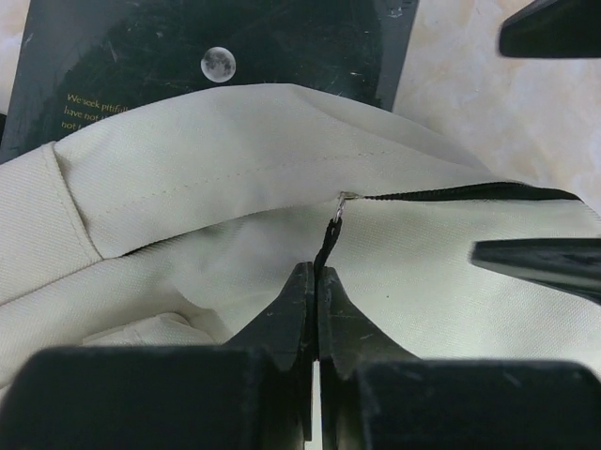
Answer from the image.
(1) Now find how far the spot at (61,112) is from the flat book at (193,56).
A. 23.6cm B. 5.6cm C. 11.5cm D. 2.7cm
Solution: B
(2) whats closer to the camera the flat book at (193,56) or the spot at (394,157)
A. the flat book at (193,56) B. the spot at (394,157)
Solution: B
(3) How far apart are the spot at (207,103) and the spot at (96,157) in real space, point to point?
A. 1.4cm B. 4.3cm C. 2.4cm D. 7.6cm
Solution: B
